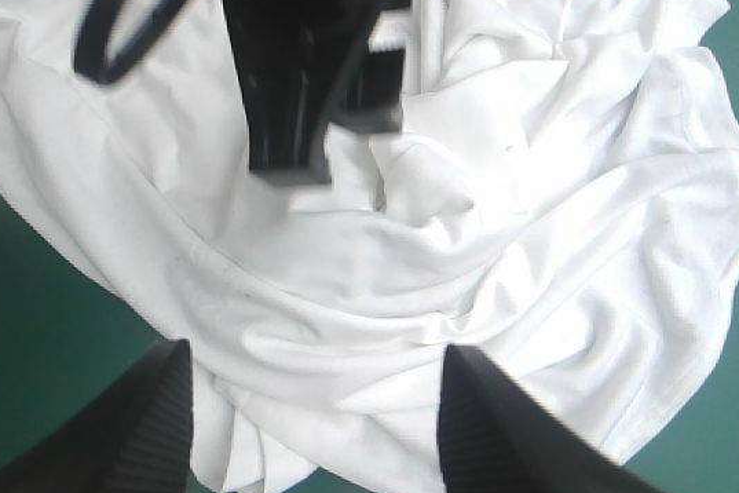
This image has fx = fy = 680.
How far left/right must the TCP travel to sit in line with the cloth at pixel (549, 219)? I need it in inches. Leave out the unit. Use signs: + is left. -5.1
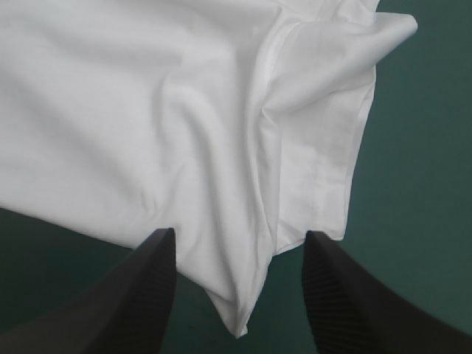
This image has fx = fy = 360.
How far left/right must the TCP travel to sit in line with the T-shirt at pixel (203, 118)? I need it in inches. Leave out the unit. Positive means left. +1.0
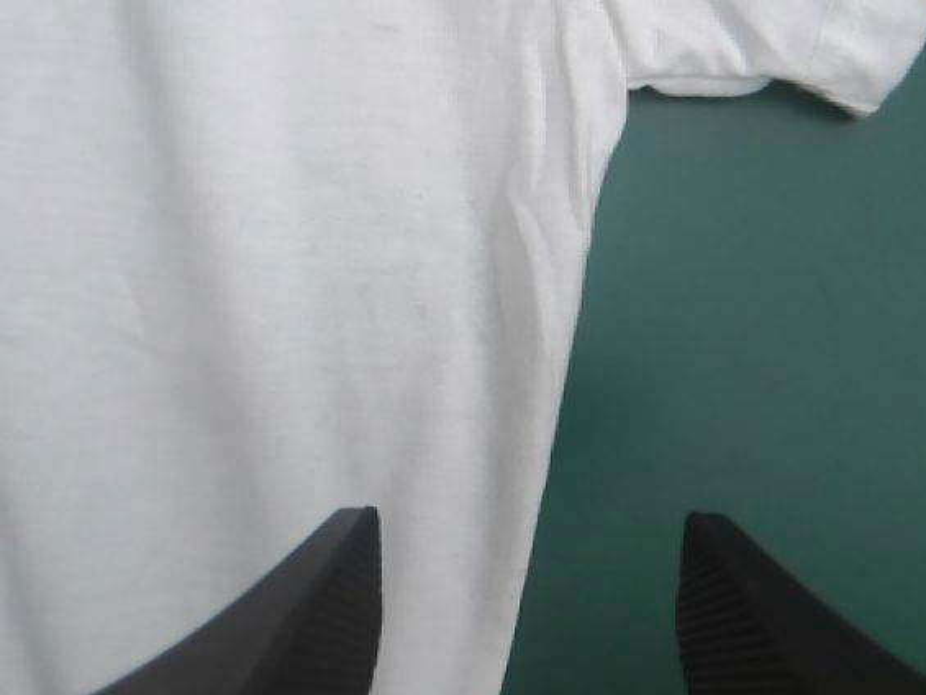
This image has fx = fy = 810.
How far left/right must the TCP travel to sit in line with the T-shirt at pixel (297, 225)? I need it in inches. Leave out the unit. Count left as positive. +2.1
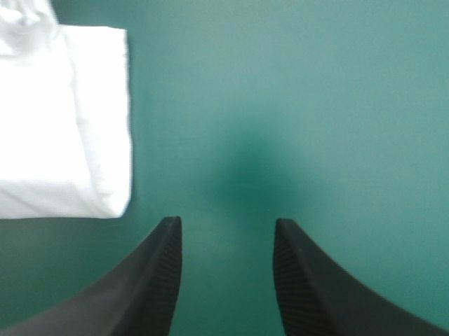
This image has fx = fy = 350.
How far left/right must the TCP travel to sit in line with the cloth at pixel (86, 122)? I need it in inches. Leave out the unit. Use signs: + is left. +3.6
